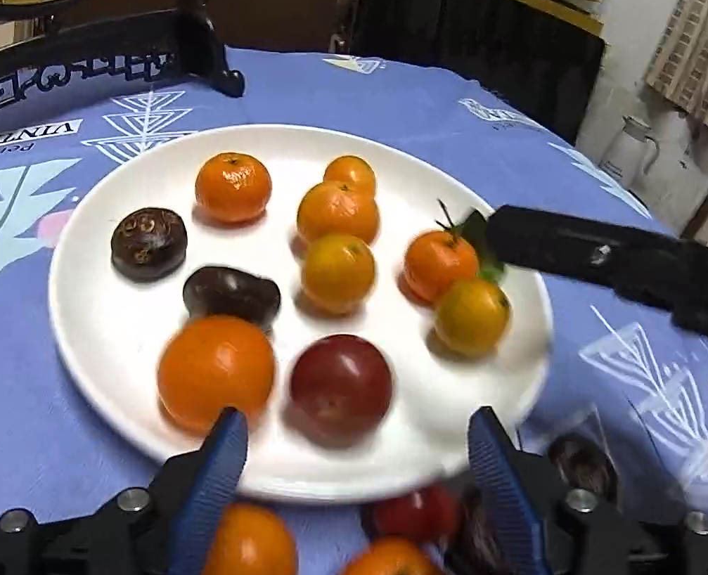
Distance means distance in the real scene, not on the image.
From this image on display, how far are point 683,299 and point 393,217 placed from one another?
0.224m

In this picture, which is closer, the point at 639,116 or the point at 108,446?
the point at 108,446

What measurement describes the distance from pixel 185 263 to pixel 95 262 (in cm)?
5.0

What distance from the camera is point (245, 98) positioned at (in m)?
0.438

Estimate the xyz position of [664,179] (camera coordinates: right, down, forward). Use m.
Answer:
(1.111, -0.403, 1.229)

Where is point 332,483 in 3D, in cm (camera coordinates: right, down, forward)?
(-0.7, 6.2, 12.7)

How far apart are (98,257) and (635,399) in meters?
0.322

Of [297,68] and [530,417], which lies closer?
[530,417]

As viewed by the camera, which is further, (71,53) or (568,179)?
(568,179)

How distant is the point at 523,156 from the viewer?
0.450m

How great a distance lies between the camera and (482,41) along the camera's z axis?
116.0cm

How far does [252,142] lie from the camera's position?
0.934 ft

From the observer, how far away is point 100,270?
19.1 cm

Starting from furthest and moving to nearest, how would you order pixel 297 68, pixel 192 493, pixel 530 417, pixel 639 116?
pixel 639 116
pixel 297 68
pixel 530 417
pixel 192 493

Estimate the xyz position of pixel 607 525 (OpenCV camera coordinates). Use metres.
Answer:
(0.049, 0.045, 0.063)

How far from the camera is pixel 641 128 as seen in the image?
1143mm

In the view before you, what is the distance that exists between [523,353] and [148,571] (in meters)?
0.185

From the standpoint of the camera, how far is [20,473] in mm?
124

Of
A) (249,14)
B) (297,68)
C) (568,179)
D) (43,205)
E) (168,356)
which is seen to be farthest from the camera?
(249,14)

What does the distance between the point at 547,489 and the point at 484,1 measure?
1.401 metres

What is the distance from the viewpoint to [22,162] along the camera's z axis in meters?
0.276

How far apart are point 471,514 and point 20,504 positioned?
0.177m

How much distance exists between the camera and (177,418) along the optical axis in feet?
0.459
